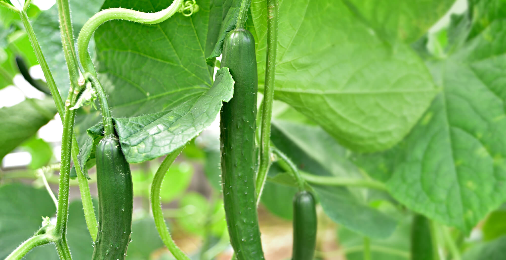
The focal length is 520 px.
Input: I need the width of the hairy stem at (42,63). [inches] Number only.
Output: 0.3
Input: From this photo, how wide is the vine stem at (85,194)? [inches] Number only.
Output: 0.4
